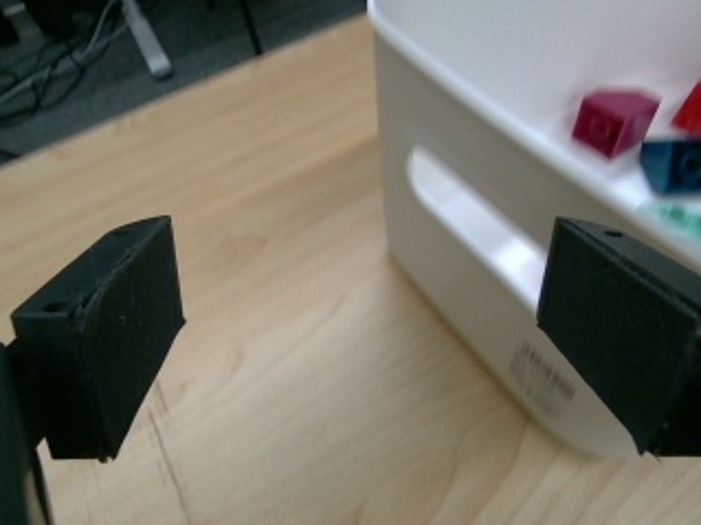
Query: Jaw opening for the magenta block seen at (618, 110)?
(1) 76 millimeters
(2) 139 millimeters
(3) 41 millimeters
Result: 3
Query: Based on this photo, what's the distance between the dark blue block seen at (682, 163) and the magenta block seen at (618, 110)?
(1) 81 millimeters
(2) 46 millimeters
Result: 2
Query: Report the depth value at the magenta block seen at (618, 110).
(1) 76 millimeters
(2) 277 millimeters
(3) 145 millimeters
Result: 2
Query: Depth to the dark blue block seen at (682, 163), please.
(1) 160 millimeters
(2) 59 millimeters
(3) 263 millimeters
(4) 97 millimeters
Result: 3
